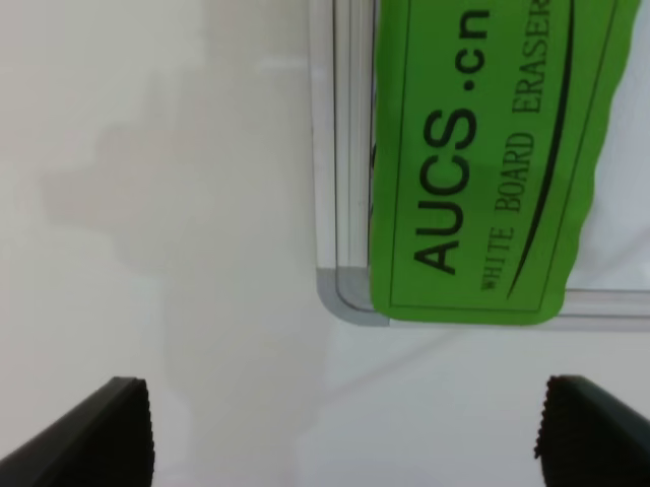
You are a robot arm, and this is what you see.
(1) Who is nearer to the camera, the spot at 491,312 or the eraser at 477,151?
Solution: Closer: the eraser at 477,151
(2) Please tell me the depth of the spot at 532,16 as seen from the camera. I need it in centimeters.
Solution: Estimated at 14.8 cm.
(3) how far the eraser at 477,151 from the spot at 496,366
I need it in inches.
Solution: Somewhere around 4.5 in.
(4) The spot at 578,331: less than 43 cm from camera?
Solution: yes
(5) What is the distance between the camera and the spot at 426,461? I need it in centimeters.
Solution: Roughly 28.8 cm from the viewpoint.
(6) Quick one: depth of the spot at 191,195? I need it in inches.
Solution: 8.4 in from the camera.
